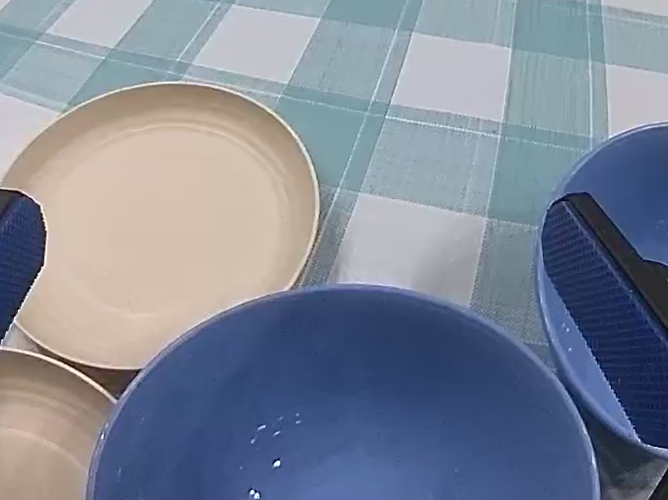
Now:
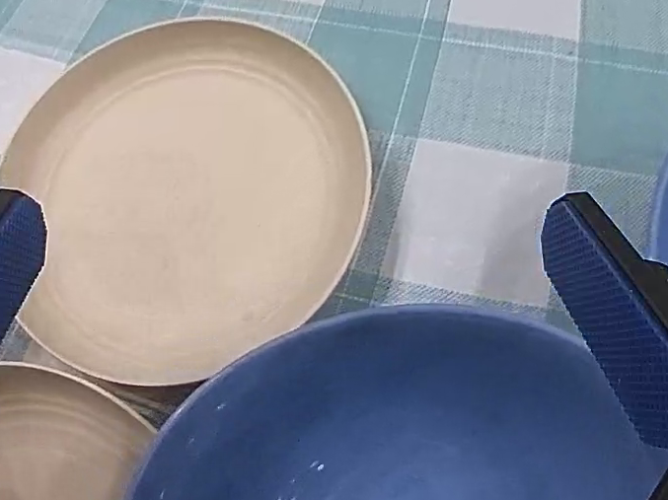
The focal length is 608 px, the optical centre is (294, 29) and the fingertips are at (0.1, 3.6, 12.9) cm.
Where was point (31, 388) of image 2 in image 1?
[12, 372]
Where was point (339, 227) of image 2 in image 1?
[288, 258]
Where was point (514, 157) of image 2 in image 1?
[440, 211]
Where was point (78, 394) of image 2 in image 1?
[54, 378]
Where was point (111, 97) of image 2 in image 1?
[102, 141]
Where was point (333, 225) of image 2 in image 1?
[283, 256]
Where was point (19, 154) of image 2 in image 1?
[15, 180]
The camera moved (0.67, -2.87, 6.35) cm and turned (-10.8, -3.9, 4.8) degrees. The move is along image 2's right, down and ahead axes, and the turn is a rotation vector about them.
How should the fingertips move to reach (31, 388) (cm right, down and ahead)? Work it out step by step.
Match in image 1: (12, 372)
Lens distortion: large, but it mostly cancels out here
With the camera's turn undone = (12, 372) rotated by (10.8, 3.9, -4.8) degrees = (103, 245)
Parallax in y = 245 - 388 = -143 px
Pixels from centre = 245 - 29 = 216 px
Depth = (focal length * move down - pixels from centre * move ahead) / parallax = (608 * (-2.87) - 216 * 6.35) / (-143) = (-1744.96 - 1371.6) / (-143) = -3116.56 / (-143) = 21.8 cm
Right of the camera ≈ -11.8 cm
Down from the camera ≈ 16.1 cm
Offset = (right, down, depth) - fingertips = (-11.8, 16.1, 21.8) - (0.1, 3.6, 12.9) = (-11.9, 12.5, 8.9) cm
Would the fingertips close on that exact spot? no
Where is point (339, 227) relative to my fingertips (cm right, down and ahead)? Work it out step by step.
Match in image 1: (288, 258)
Lens distortion: small
With the camera's turn undone = (288, 258) rotated by (10.8, 3.9, -4.8) degrees = (342, 133)
Parallax in y = 133 - 227 = -94 px
Pixels from centre = 133 - 29 = 104 px
Depth = (focal length * move down - pixels from centre * move ahead) / parallax = (608 * (-2.87) - 104 * 6.35) / (-94) = (-1744.96 - 660.4) / (-94) = -2405.36 / (-94) = 25.6 cm
Right of the camera ≈ 2.0 cm
Down from the camera ≈ 8.6 cm
Offset = (right, down, depth) - fingertips = (2.0, 8.6, 25.6) - (0.1, 3.6, 12.9) = (1.9, 5.0, 12.7) cm
Would the fingertips close on that exact spot? no
